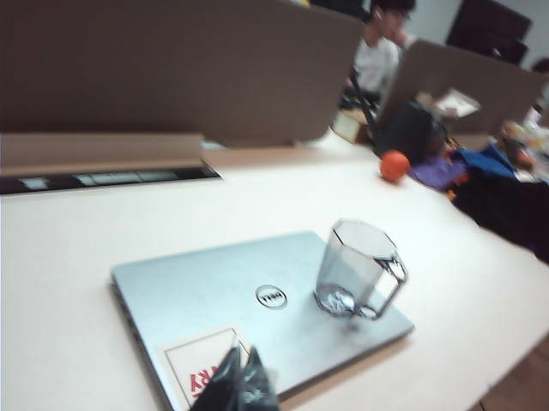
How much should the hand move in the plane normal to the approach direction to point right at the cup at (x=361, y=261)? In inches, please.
right: 3.8 inches, then down: 7.4 inches

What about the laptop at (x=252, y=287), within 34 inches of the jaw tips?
yes

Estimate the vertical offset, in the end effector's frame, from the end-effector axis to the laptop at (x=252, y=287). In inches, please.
down: 9.9 inches

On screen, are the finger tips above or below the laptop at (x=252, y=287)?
below

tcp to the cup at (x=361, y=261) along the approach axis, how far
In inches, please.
11.4 inches

